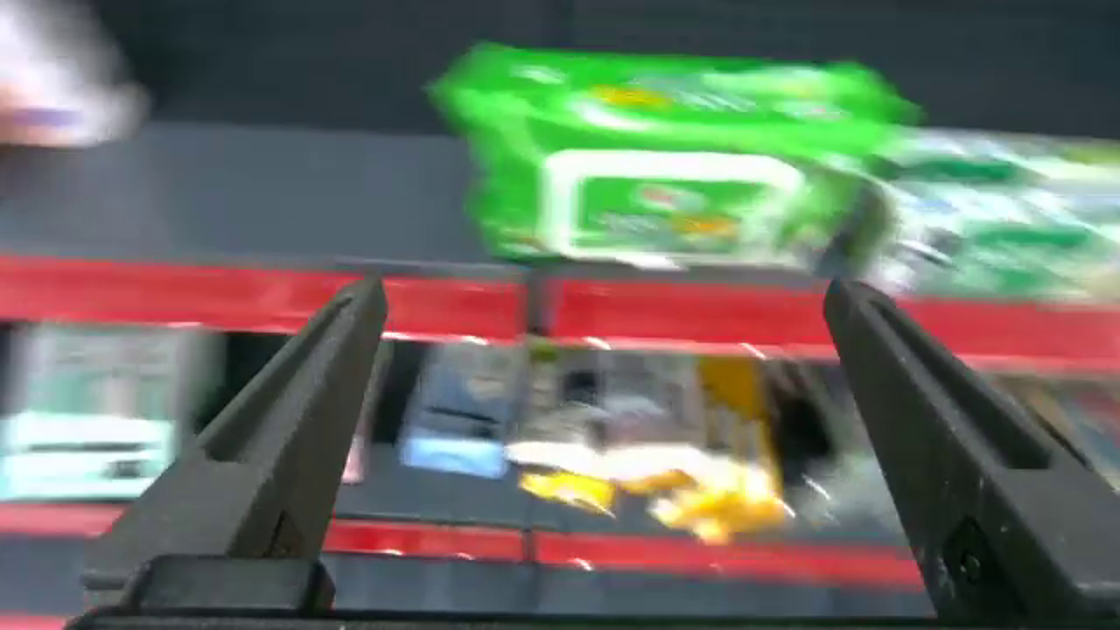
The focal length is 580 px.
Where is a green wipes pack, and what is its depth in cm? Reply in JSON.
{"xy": [662, 160], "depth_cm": 28.5}
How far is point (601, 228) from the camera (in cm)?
32.0
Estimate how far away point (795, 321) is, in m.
0.36
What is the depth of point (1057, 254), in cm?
31.8
